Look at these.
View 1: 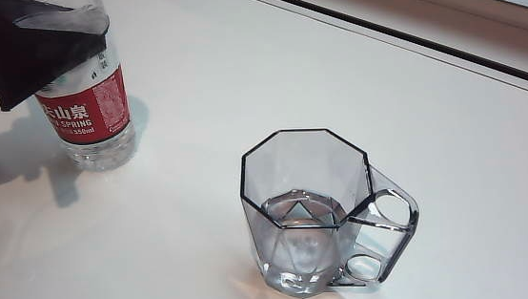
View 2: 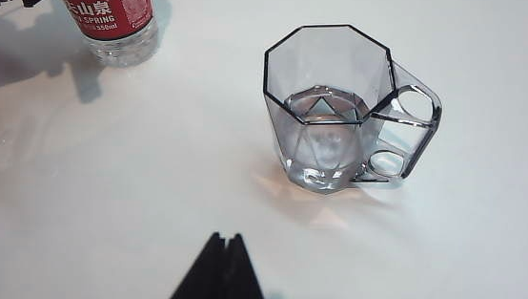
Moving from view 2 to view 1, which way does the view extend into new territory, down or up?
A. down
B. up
B. up
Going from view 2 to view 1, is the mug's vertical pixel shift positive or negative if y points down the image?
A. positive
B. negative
A. positive
